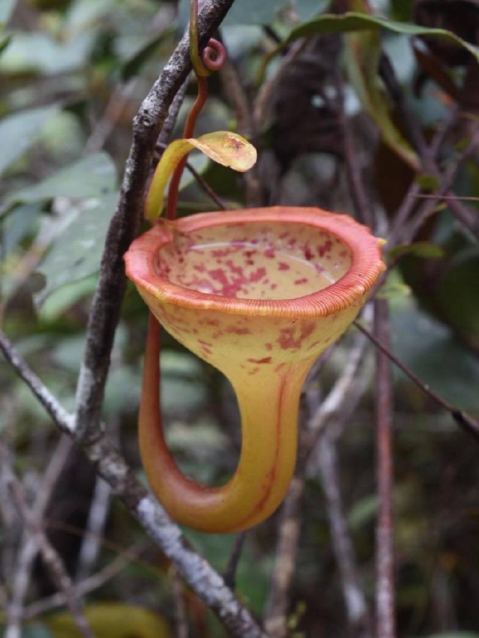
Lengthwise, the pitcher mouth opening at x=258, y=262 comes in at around 8.0 cm.
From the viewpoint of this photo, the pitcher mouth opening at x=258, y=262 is 32.0 cm away.
